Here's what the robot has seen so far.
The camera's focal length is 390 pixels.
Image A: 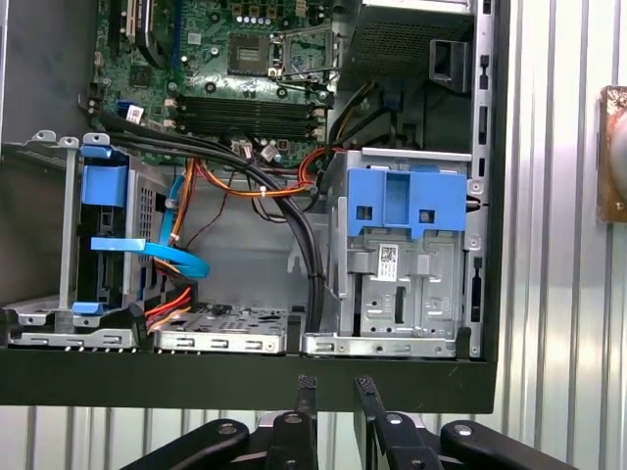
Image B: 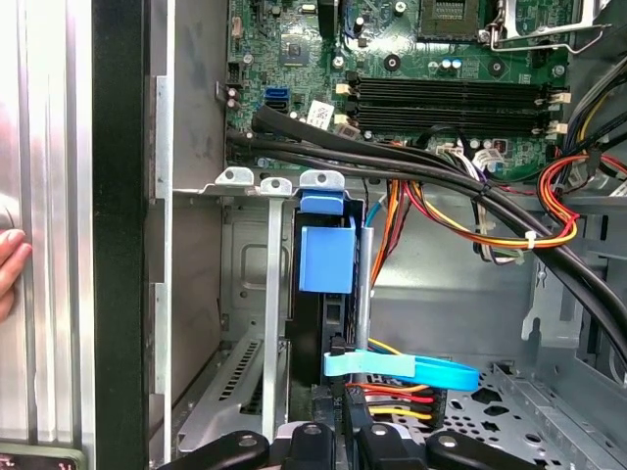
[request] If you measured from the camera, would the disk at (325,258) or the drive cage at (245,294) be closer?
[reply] the disk
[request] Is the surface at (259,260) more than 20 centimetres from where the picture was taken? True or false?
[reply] true
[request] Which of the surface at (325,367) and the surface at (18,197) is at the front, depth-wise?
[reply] the surface at (325,367)
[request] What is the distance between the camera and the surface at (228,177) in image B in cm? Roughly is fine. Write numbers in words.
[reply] fifteen centimetres
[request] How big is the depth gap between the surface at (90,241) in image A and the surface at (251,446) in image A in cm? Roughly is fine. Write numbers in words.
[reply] sixteen centimetres
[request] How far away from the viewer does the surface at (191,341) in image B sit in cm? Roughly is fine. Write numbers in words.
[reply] twenty-three centimetres
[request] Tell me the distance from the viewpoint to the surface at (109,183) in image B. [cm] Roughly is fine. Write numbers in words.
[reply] fourteen centimetres
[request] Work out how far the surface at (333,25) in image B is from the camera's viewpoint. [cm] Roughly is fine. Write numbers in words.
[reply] twenty-four centimetres
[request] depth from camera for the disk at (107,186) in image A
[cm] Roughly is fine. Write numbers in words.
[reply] twenty-six centimetres
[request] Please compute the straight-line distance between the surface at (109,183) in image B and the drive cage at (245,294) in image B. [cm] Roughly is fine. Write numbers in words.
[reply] nineteen centimetres
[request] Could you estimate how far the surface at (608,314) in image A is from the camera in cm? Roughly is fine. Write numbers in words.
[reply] forty-five centimetres
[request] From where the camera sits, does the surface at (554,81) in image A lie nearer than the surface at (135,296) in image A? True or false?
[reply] false
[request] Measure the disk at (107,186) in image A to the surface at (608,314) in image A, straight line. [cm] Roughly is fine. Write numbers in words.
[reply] fifty-four centimetres
